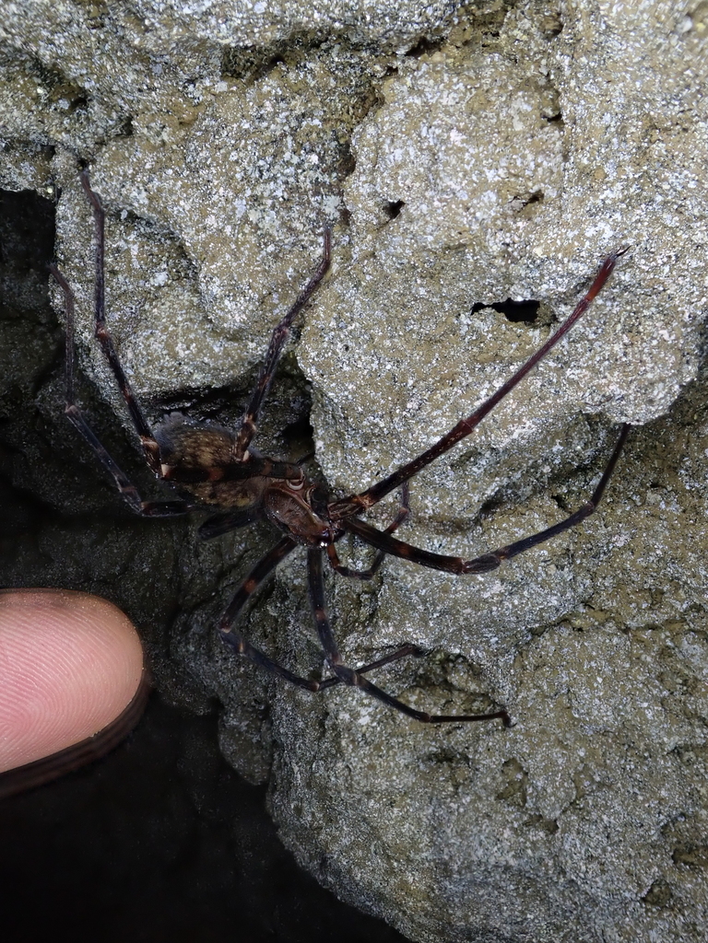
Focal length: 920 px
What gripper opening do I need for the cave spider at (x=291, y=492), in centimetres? Best guess: 4.7 centimetres.
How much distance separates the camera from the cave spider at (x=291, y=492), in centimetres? About 9.9 centimetres.
